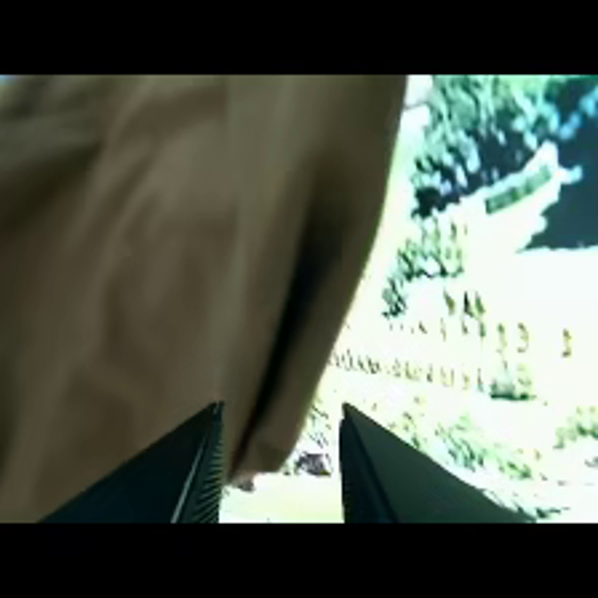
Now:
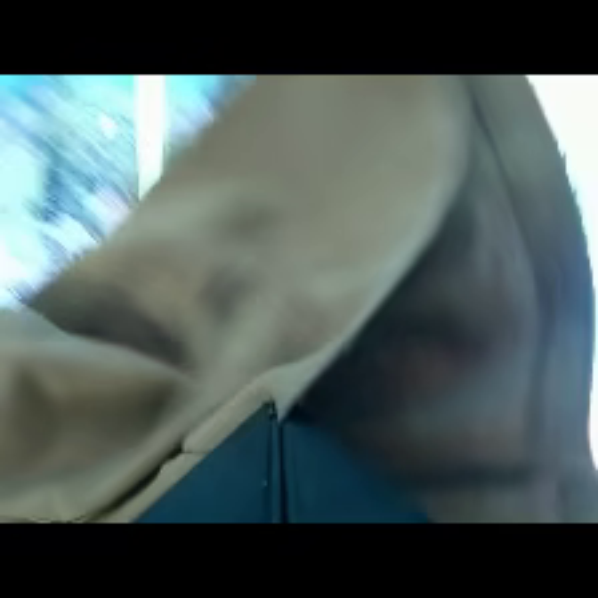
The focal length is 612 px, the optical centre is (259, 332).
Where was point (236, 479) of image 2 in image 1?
on the gripper
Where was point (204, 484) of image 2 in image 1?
on the gripper
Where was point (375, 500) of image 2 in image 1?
on the gripper
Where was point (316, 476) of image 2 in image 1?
on the gripper
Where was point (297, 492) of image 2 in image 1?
on the gripper
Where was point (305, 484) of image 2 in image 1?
on the gripper
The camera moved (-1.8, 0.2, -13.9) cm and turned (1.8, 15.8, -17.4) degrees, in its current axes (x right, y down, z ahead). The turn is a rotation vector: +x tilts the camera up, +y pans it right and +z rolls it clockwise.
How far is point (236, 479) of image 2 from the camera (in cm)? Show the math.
Match in image 1: it moves with the camera, so can't triangulate
Estimated depth ≈ 11.7 cm
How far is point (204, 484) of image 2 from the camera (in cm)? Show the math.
Match in image 1: it moves with the camera, so can't triangulate
Estimated depth ≈ 11.4 cm
